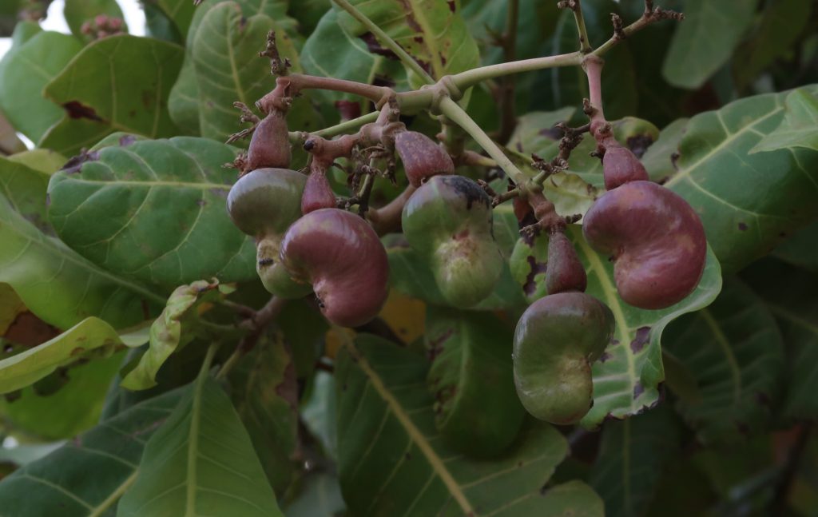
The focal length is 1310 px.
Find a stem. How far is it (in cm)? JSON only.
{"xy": [512, 68], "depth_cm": 38.4}
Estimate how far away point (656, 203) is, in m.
0.328
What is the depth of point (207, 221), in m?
0.441
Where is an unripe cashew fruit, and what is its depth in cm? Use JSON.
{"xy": [559, 354], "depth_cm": 33.6}
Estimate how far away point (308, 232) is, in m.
0.334
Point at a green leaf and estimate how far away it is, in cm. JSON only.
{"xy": [153, 212], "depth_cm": 43.5}
